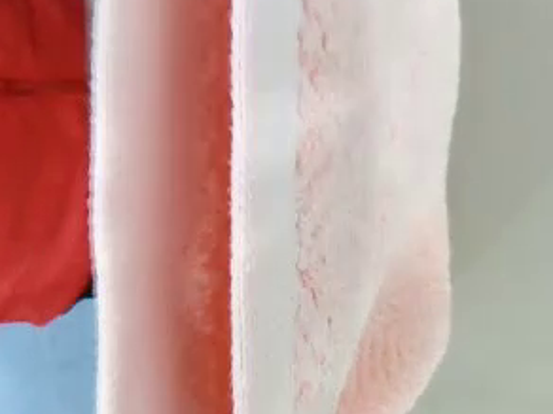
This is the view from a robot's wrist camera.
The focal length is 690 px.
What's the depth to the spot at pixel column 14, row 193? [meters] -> 0.541 metres
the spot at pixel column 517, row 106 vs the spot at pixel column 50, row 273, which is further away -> The spot at pixel column 50, row 273
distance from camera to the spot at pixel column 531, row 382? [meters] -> 0.494 metres
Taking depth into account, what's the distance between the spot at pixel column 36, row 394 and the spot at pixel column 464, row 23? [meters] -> 1.673 metres
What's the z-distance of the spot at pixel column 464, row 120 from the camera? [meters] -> 0.496 metres
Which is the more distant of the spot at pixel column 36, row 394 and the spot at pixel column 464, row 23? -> The spot at pixel column 36, row 394
